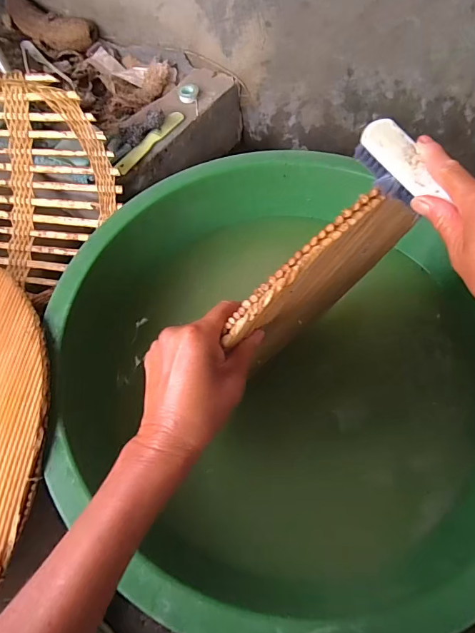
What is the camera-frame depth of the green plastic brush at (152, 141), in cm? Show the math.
Edge pixels: (117, 173), (182, 113)
Physical size across the line of sight ≈ 18.3 cm
Size in pixels = √((182 - 117)² + (173 - 113)²) = 88 px
Focal length ≈ 400 px
Depth = focal length × physical size / size in pixels = 400 × 18.3 / 88 = 83.2 cm
